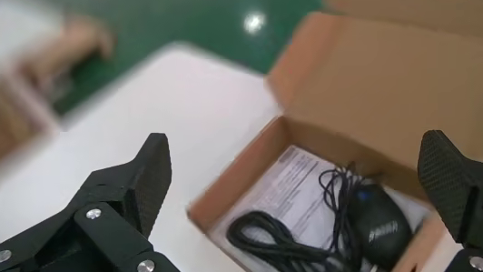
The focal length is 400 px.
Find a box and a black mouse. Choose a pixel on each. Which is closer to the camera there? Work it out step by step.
Box: pixel (416, 62), depth ~ 47.1 cm
Black mouse: pixel (376, 216), depth ~ 41.3 cm
Compare the depths: 41.3 < 47.1
Closer: black mouse
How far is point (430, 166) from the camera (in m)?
0.139
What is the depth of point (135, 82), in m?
0.854
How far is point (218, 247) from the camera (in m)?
0.502
